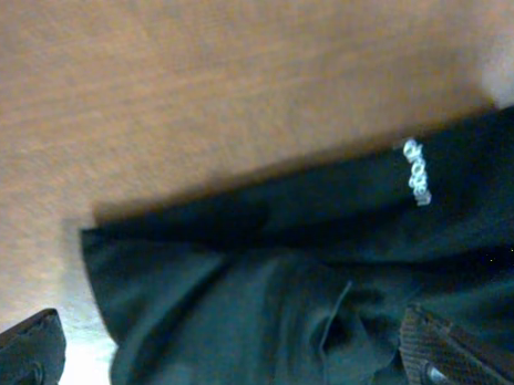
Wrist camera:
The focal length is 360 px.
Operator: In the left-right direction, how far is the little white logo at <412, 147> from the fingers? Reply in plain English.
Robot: The left/right gap between the gripper fingers and the little white logo at <412, 147> measures 12.3 centimetres right.
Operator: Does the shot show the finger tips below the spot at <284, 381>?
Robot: No.
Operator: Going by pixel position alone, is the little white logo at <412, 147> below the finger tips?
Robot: No.
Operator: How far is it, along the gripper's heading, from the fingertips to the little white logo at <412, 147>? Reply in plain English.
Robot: Looking down the gripper's axis, the fingertips are behind the little white logo at <412, 147> by 16.8 centimetres.
